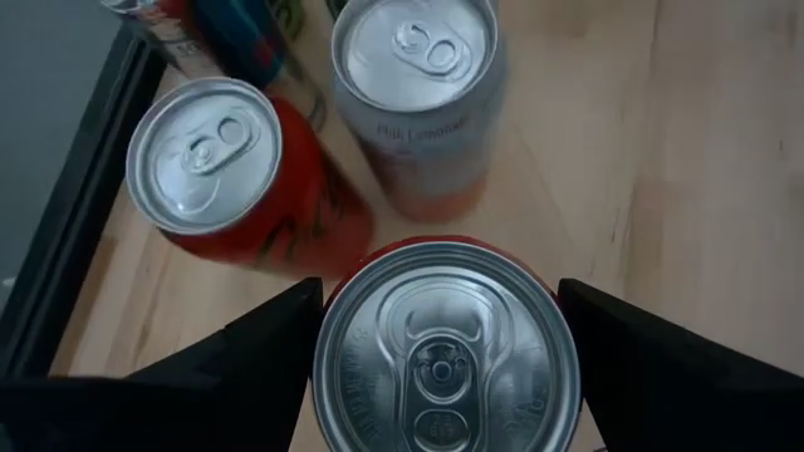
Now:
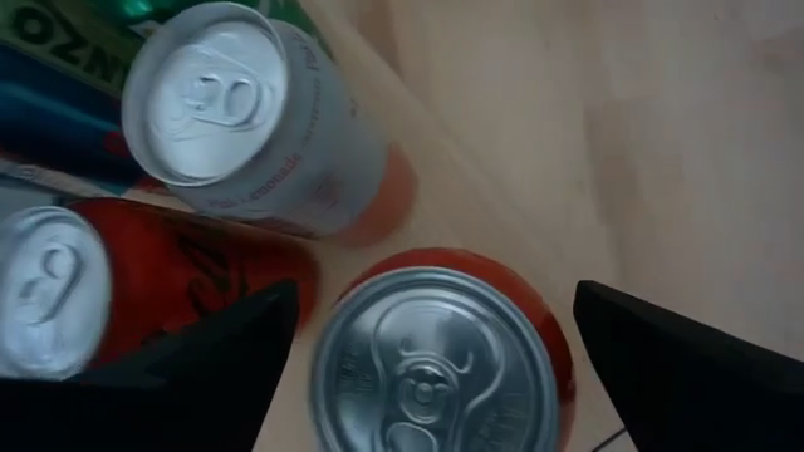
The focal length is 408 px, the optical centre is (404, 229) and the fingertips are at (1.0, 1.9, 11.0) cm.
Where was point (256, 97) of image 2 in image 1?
[458, 59]
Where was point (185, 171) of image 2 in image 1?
[361, 89]
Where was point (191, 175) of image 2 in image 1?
[366, 94]
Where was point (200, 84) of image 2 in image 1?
[411, 31]
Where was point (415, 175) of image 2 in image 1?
[486, 185]
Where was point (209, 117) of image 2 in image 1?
[410, 59]
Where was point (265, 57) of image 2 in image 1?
[473, 33]
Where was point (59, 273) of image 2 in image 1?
[228, 139]
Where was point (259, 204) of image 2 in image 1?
[414, 145]
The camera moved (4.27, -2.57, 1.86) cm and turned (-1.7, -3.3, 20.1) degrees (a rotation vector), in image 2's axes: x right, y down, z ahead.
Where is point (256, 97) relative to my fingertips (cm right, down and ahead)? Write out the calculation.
In image 1: (458, 59)
Lens distortion: small
Without the rotation = (458, 59) rotated by (1.7, 3.3, -20.1) degrees = (417, 31)
Parallax in x = 417 - 256 = 161 px
Pixels from centre = 417 - 404 = 13 px
Depth = (focal length * move right - pixels from centre * move ahead) / parallax = (408 * 4.27 - 13 * 1.86) / 161 = (1742.16 - 24.18) / 161 = 1717.98 / 161 = 10.7 cm
Right of the camera = (x - centre x) * depth / focal length = (256 - 404) * 10.7 / 408 = -3.9 cm
Down from the camera = (y - centre y) * depth / focal length = (97 - 229) * 10.7 / 408 = -3.5 cm
From the fingertips = (right, down, depth) - fingertips = (-3.9, -3.5, 10.7) - (1.0, 1.9, 11.0) = (-4.9, -5.4, -0.3) cm
Is that point where the fingertips would close? no
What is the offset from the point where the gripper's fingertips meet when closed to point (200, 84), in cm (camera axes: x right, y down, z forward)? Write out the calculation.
In image 1: (411, 31)
Lens distortion: small
Without the rotation = (411, 31) rotated by (1.7, 3.3, -20.1) degrees = (363, 22)
Parallax in x = 363 - 200 = 163 px
Pixels from centre = 363 - 404 = -41 px
Depth = (focal length * move right - pixels from centre * move ahead) / parallax = (408 * 4.27 - (-41) * 1.86) / 163 = (1742.16 - (-76.26)) / 163 = 1818.42 / 163 = 11.2 cm
Right of the camera = (x - centre x) * depth / focal length = (200 - 404) * 11.2 / 408 = -5.6 cm
Down from the camera = (y - centre y) * depth / focal length = (84 - 229) * 11.2 / 408 = -4.0 cm
From the fingertips = (right, down, depth) - fingertips = (-5.6, -4.0, 11.2) - (1.0, 1.9, 11.0) = (-6.6, -5.9, 0.2) cm
Is that point where the fingertips would close? no
